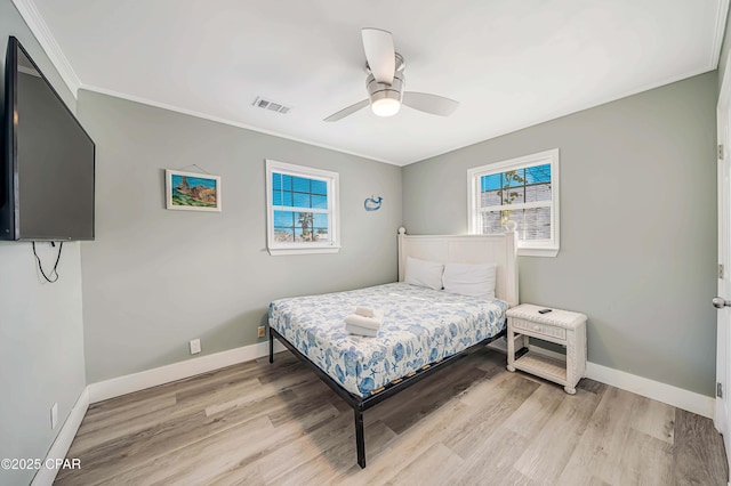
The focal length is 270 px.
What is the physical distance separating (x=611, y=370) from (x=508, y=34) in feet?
9.38

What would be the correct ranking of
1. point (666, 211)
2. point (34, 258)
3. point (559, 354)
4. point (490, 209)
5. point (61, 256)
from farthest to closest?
point (490, 209), point (559, 354), point (666, 211), point (61, 256), point (34, 258)

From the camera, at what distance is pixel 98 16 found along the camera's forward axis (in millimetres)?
1510

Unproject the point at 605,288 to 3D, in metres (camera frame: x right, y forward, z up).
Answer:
(2.20, 2.47, -0.41)

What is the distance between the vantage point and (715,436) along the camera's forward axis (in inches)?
69.4

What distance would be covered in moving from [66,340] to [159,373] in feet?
2.71

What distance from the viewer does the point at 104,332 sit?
225 centimetres

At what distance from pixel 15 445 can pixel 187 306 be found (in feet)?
4.80

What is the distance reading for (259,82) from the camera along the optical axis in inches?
84.0

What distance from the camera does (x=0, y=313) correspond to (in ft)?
3.75

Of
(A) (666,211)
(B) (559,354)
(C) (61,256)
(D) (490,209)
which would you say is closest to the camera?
(C) (61,256)

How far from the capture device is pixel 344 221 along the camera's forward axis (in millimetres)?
3768

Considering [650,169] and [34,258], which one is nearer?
[34,258]

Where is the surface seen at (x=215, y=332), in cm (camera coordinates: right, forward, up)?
(-152, 275, -91)

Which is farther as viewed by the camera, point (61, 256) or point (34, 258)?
point (61, 256)

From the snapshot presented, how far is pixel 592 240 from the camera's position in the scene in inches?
101

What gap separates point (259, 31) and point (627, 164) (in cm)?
305

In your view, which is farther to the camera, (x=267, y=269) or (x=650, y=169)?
(x=267, y=269)

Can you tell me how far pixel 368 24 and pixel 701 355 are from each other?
330 centimetres

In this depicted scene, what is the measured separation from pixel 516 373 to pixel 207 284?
10.5 ft

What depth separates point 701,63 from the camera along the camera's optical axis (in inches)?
75.7

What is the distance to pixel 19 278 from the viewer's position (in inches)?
51.8

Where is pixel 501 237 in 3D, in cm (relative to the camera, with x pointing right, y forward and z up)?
(157, 312, 6)
